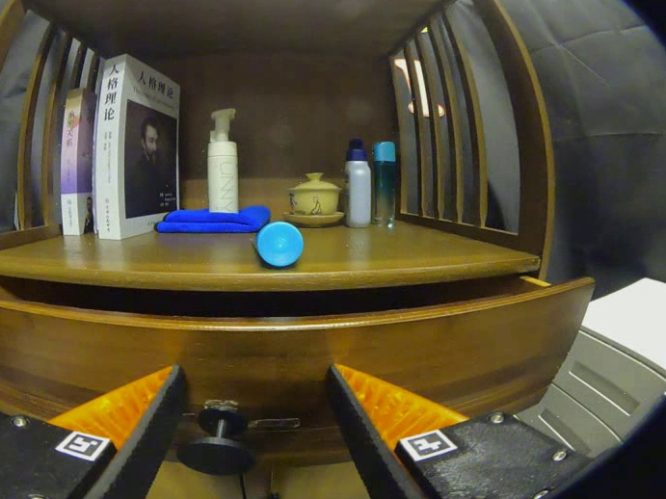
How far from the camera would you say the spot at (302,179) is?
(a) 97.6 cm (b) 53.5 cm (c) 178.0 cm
b

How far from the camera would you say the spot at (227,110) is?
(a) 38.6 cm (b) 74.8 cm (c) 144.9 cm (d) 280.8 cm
a

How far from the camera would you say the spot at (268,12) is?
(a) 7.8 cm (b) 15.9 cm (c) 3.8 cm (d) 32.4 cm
d

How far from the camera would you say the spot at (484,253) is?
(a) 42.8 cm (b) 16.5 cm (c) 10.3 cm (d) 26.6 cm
d

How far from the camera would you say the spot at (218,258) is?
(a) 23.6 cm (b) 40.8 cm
a

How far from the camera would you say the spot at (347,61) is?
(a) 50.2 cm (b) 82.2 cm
a

